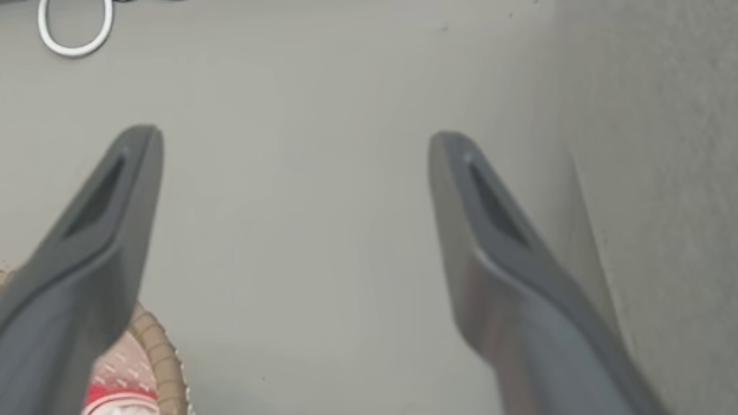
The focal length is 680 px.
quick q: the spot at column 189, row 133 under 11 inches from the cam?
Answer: nope
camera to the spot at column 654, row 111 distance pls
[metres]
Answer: 0.210 metres
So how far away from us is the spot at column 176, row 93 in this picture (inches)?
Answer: 21.9 inches
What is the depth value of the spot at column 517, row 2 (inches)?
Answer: 22.2 inches
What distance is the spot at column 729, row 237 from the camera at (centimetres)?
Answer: 17.2 centimetres
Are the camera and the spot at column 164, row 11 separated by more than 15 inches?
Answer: yep
